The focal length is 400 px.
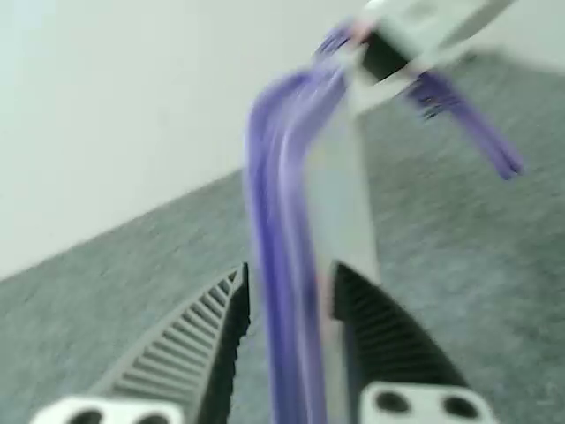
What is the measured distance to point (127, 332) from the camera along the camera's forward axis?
352 millimetres

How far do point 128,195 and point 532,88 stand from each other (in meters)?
0.57

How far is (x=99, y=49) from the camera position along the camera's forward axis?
15.40 inches

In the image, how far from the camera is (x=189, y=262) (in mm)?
411

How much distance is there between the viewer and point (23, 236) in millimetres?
426

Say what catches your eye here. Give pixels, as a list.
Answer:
- zipper strip (278, 220)

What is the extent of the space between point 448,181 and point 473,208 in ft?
0.17

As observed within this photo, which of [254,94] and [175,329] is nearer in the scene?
[175,329]

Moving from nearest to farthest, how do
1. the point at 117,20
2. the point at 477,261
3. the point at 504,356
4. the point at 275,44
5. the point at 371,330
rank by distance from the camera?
the point at 371,330, the point at 504,356, the point at 477,261, the point at 117,20, the point at 275,44

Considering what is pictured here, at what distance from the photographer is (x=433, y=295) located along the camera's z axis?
0.33m

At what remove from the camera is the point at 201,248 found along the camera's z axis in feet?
1.40

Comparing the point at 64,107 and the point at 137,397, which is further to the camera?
the point at 64,107

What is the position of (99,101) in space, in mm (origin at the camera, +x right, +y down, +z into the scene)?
(-186, -113, 410)

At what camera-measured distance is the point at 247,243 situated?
16.47 inches

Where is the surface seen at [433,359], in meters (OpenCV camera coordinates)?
(0.033, 0.032, 0.086)

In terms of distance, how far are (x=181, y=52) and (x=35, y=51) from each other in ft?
0.45

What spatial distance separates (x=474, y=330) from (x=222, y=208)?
0.29 m

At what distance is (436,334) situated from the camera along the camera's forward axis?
299mm
